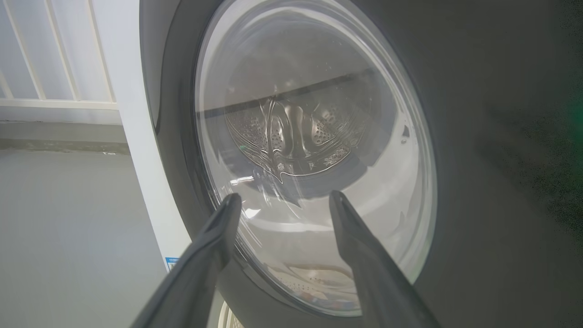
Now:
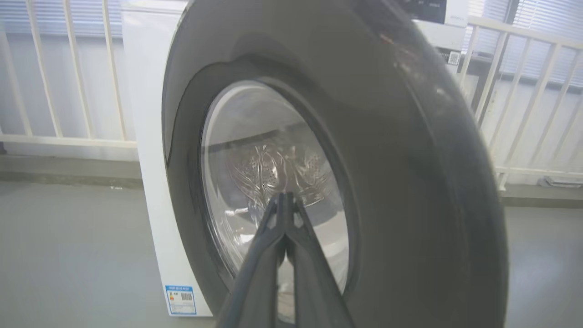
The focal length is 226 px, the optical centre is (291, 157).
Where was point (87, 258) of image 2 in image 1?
[81, 227]
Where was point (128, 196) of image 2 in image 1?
[120, 162]
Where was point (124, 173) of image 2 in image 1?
[116, 137]
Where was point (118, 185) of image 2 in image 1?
[110, 150]
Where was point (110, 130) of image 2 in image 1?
[97, 91]
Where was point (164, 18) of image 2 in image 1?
out of view
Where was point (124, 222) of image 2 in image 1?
[119, 189]
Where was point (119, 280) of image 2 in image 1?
[116, 249]
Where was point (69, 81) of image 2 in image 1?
[46, 35]
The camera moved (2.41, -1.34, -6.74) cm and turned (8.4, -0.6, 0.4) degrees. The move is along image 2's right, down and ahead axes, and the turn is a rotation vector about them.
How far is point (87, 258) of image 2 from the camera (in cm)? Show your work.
Match in image 1: (81, 227)
Lens distortion: too large to triangulate
Estimated depth ≈ 72.5 cm
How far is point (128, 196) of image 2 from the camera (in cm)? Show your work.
Match in image 1: (120, 162)
Lens distortion: small
Corrected for the turn = (120, 162) rotated by (-8.4, 0.6, -0.4) degrees = (121, 197)
Shift in x = 121 − 128 = -7 px, too small to triangulate
Estimated depth ≈ 112.3 cm
